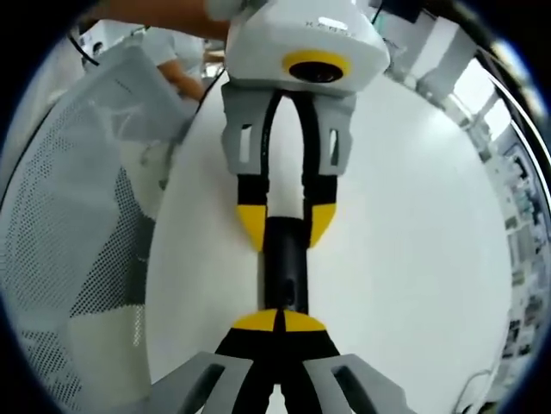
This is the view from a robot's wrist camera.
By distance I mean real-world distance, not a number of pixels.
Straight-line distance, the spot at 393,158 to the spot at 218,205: 27.2 cm.
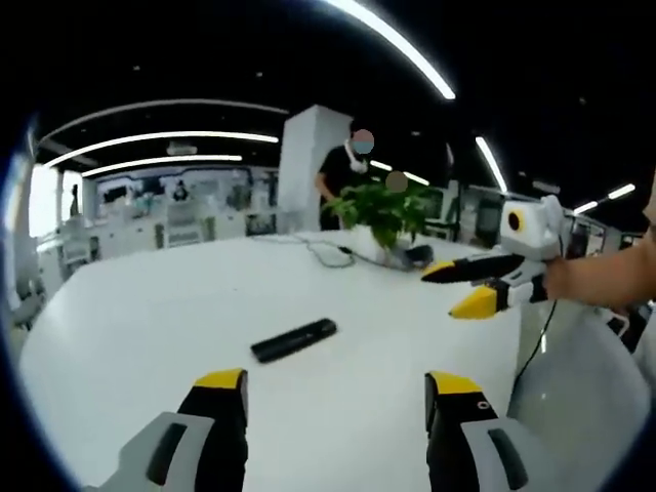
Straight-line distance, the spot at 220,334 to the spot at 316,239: 83.3 cm.
